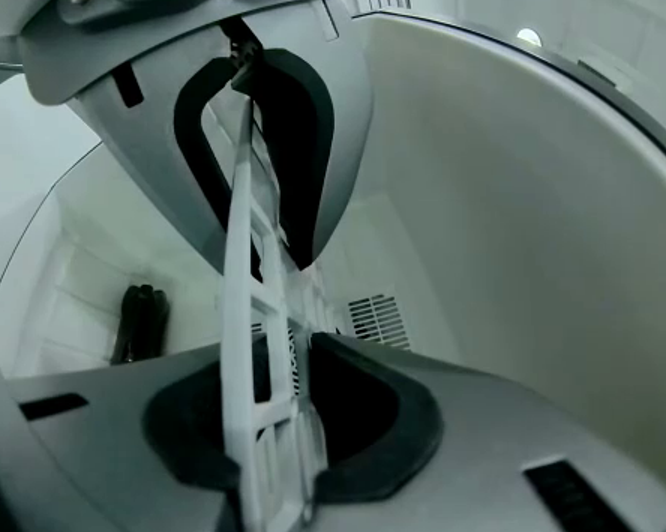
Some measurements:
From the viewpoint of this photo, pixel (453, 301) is 19.0 centimeters away.
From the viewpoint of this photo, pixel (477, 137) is 9.0 centimeters away.
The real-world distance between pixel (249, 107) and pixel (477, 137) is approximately 11.8 centimeters.
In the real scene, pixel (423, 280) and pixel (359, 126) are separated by 19.5 centimeters, point to point.
